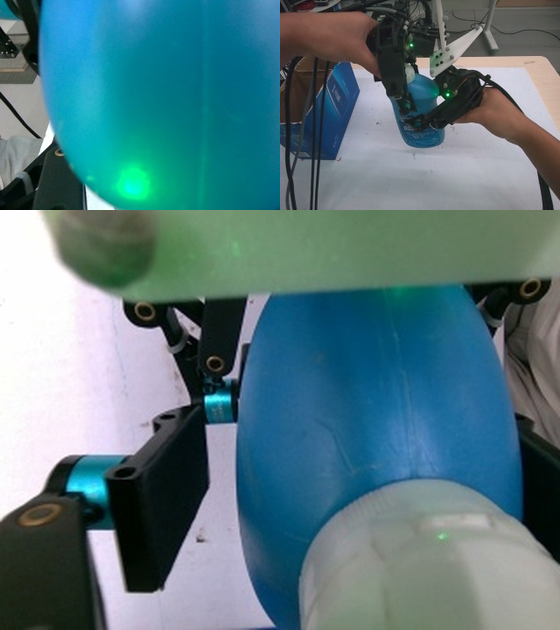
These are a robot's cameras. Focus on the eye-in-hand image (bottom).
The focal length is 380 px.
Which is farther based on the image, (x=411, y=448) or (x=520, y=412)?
(x=520, y=412)

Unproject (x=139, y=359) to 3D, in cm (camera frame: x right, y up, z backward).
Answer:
(-10.5, 4.5, -29.2)

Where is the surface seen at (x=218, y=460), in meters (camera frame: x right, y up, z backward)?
(-0.049, -0.033, -0.306)

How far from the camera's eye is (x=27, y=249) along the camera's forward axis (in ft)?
0.915

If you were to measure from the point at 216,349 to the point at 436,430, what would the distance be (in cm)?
8.2

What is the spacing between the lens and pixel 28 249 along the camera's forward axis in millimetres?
279

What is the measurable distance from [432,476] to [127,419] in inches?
10.94

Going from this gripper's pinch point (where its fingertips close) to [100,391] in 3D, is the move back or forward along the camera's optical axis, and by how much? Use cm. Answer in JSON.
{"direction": "forward", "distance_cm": 18.2}

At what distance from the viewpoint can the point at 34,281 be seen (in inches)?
11.12

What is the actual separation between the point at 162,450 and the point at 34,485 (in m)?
0.273

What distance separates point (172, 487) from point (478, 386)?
71 mm

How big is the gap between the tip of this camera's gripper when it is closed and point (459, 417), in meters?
0.053

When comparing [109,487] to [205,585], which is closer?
[109,487]

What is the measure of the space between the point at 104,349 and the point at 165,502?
23.7 cm

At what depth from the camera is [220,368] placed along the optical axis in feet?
0.416

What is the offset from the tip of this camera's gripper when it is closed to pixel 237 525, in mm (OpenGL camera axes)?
(-51, -80, -202)

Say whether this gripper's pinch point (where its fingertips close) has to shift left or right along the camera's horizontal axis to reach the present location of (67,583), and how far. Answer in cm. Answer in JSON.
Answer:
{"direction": "left", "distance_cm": 4.7}

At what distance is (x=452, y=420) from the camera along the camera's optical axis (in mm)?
62

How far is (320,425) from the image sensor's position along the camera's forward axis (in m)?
0.062

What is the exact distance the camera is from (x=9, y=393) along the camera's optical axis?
0.294 metres

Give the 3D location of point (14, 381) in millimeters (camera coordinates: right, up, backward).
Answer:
(-196, 29, -293)

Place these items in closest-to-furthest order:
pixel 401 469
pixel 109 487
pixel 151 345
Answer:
pixel 401 469 → pixel 109 487 → pixel 151 345

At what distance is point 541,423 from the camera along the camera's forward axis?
41.6cm

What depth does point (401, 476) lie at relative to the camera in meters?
0.059

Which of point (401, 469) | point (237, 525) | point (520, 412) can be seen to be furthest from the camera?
point (520, 412)

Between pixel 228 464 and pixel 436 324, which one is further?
pixel 228 464
